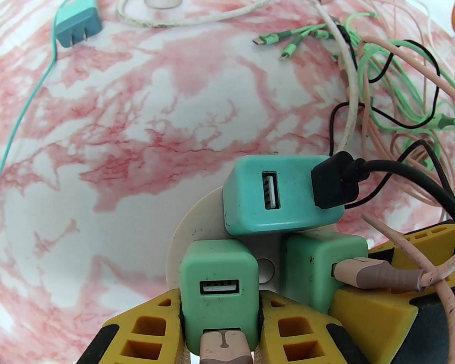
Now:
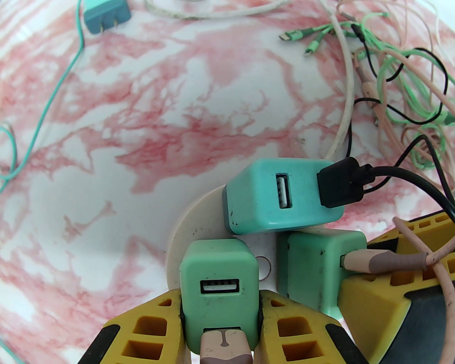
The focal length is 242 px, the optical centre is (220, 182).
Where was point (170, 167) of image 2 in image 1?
[131, 185]
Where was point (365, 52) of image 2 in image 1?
[351, 54]
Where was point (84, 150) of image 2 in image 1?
[51, 166]
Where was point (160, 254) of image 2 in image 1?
[123, 274]
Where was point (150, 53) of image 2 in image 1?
[117, 65]
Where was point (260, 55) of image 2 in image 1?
[230, 62]
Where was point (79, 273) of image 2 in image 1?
[49, 289]
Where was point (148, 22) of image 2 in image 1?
[118, 33]
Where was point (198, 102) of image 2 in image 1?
[161, 115]
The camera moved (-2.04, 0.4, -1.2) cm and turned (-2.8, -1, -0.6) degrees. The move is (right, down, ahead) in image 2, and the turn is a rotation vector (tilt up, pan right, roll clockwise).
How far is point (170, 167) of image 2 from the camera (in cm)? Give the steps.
In image 1: (131, 185)
Lens distortion: too large to triangulate
Estimated depth ~ 16.0 cm
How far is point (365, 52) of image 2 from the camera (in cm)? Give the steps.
In image 1: (351, 54)
Lens distortion: too large to triangulate
Estimated depth ~ 18.0 cm
